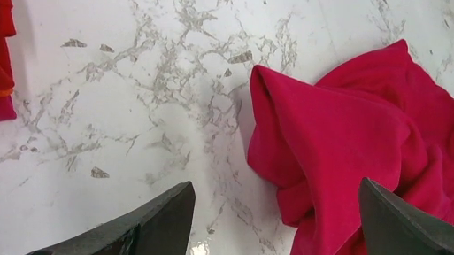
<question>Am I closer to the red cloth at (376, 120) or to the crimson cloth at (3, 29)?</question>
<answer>The red cloth is the closer one.</answer>
